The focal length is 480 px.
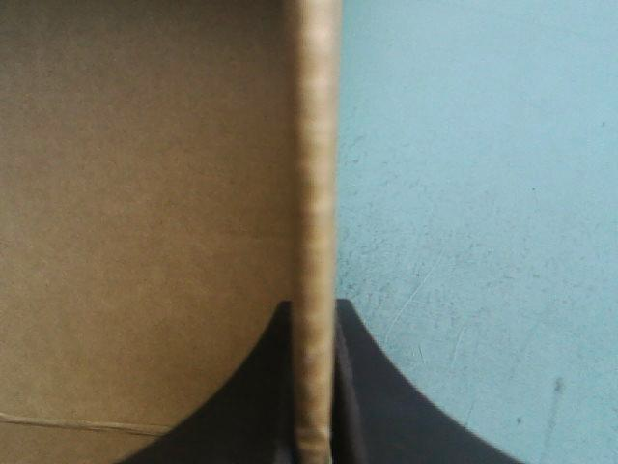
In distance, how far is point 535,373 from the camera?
1.105ft

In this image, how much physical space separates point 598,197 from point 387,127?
17.4 centimetres

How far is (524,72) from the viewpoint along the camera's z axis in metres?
0.419

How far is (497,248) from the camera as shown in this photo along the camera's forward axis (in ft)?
1.205

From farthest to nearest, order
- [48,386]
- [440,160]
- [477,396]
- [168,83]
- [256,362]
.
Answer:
1. [440,160]
2. [477,396]
3. [48,386]
4. [168,83]
5. [256,362]

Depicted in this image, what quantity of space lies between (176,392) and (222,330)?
0.103ft

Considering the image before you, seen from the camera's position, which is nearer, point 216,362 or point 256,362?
point 256,362

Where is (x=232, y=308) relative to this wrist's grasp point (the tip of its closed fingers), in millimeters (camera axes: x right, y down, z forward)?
(-28, 3, 46)

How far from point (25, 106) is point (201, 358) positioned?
0.344ft

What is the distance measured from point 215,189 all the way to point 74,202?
0.049 m

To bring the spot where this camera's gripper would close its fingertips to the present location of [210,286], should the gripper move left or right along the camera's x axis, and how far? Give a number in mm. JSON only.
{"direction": "left", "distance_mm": 36}

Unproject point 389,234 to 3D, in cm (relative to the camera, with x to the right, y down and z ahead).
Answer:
(6.4, 2.0, 37.4)

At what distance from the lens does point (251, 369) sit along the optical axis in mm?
86

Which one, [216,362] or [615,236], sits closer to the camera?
[216,362]

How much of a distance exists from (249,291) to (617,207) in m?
0.336

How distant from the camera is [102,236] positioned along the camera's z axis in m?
0.167

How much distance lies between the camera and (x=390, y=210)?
0.380m

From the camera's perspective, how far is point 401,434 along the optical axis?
6.6cm

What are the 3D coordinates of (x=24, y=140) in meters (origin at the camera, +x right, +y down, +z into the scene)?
(-0.096, -0.023, 0.163)

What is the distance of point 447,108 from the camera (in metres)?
0.410

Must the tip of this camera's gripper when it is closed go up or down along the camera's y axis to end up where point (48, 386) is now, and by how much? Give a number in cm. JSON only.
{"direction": "down", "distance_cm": 3.4}

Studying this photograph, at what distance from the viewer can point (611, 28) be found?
1.419 feet

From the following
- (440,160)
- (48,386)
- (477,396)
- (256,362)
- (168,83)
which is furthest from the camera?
(440,160)

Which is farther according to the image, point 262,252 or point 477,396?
point 477,396

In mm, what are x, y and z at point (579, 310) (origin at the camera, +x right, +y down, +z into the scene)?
(198, 74, 350)

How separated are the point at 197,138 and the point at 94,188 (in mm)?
40

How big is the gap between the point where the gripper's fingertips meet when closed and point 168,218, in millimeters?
71
